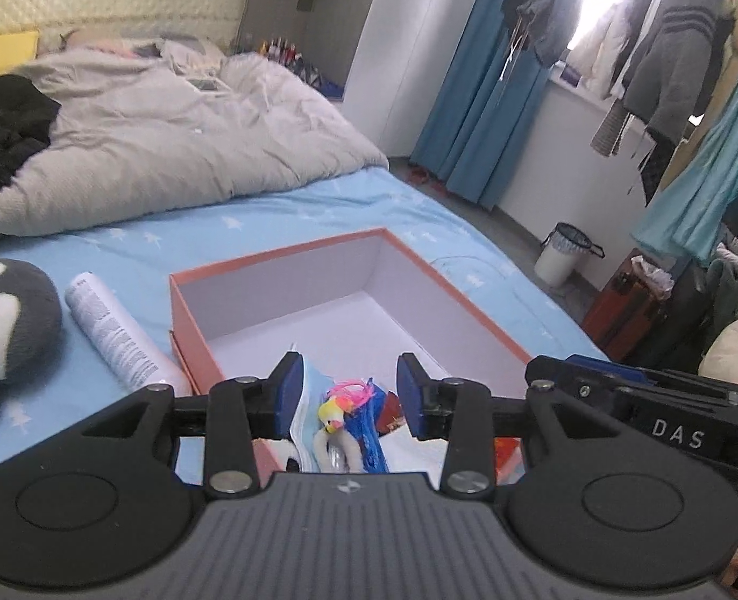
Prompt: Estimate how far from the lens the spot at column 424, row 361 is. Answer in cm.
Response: 54.7

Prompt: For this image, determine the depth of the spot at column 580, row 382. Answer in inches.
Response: 6.4

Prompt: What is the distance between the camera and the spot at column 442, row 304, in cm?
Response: 51.2

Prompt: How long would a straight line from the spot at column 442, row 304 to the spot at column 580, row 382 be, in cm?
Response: 35.0

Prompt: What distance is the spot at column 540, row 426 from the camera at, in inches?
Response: 3.1

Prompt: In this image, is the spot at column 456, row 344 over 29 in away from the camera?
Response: nope

